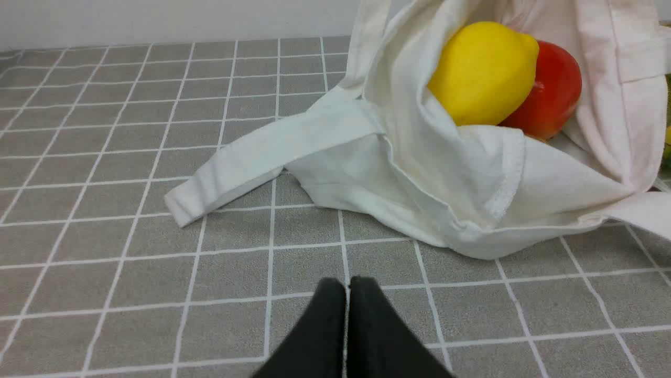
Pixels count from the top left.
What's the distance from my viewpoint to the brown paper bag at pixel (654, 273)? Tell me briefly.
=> There isn't a brown paper bag in this view.
Point to the off-white cloth bag, then give the depth in cm.
=> (419, 172), 27 cm
Point to a bright yellow lemon.
=> (480, 73)
